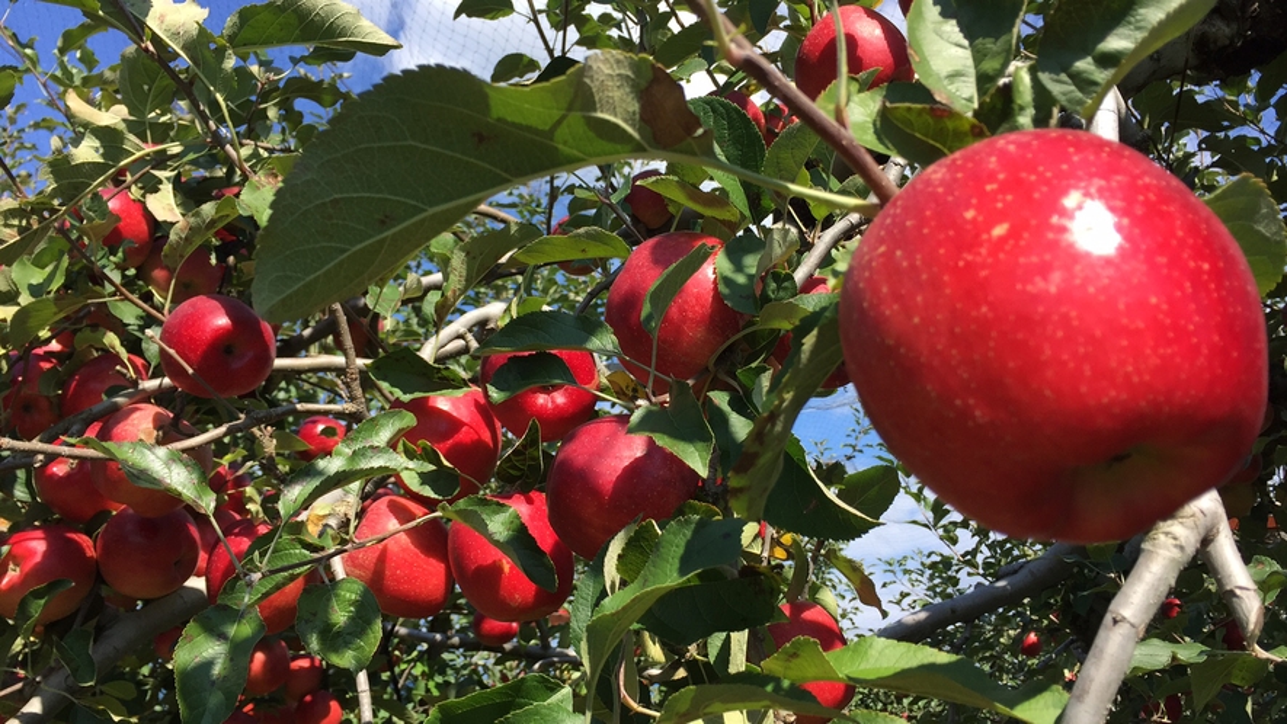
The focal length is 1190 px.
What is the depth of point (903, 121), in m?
0.253
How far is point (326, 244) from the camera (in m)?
0.248
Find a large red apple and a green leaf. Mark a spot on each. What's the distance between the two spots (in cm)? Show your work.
Large red apple: at (1056, 338), depth ≈ 20.9 cm
Green leaf: at (458, 166), depth ≈ 24.9 cm
Difference across the image ≈ 11.7 cm
Depth difference = 24.9 − 20.9 = 4.0 cm
Straight-line distance = √(difference across the image² + depth difference²) = √(11.7² + 4.0²) = 12.4 cm
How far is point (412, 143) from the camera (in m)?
0.245
